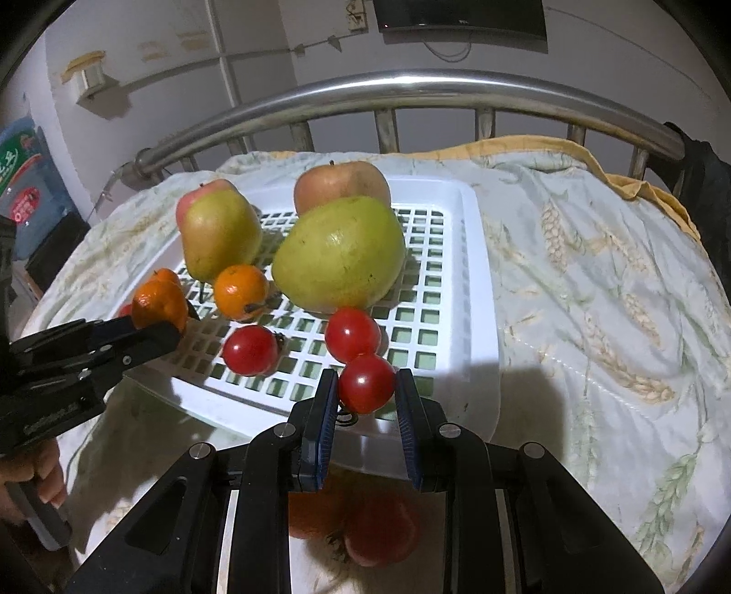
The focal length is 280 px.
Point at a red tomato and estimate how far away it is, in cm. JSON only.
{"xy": [365, 383], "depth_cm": 11.3}
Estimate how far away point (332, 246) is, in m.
0.140
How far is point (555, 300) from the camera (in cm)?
16.2
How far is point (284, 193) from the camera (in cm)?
29.3
